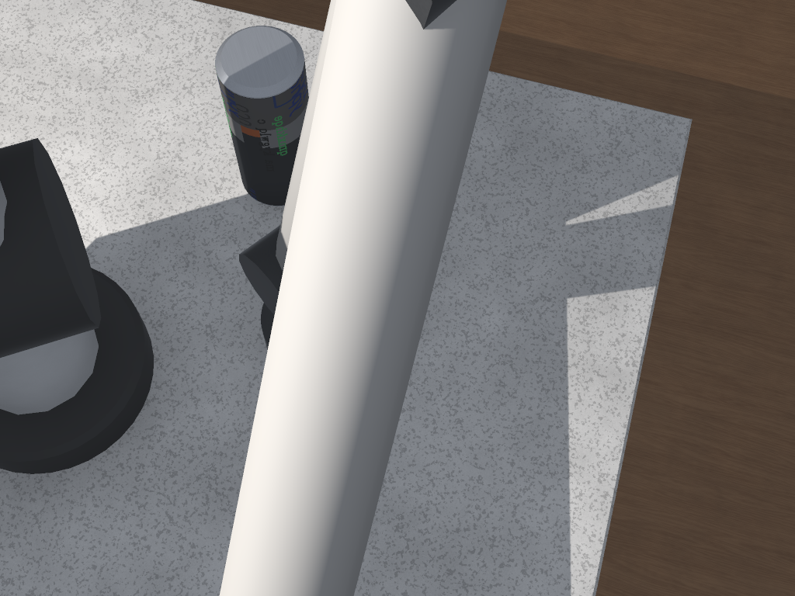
Question: Does the point at column 725, row 531 sit beyond the 110 centimeters mark from the camera?
Answer: Yep.

Question: Depth of the can at column 264, row 106 from the viewer? (Unit: cm) Digits only.
Answer: 61.5

Question: distance from camera to the point at column 22, row 401? (Unit: cm) Digits only.
Answer: 60.4

Question: Say the depth of the point at column 278, row 121. (Unit: cm) Digits only.
Answer: 63.2

